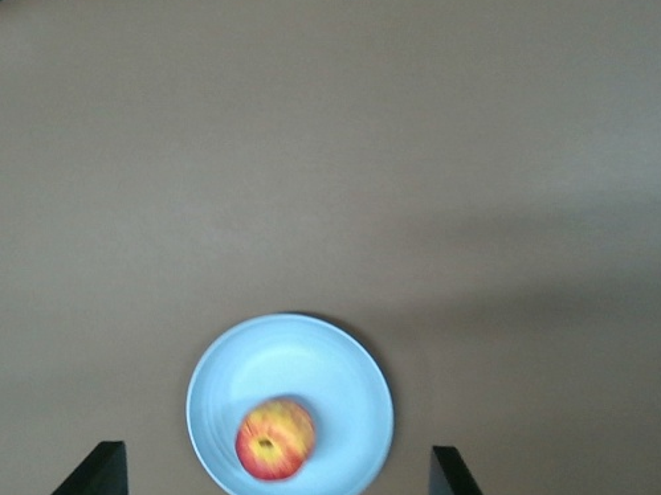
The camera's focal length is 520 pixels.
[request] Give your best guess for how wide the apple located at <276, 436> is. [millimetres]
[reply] About 74 mm across.
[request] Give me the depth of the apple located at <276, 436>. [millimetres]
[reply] The apple located at <276, 436> sits about 454 mm away.
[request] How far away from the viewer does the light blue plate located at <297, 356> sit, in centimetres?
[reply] Roughly 50.5 cm from the viewpoint.
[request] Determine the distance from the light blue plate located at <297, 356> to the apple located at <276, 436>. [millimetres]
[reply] About 83 mm.
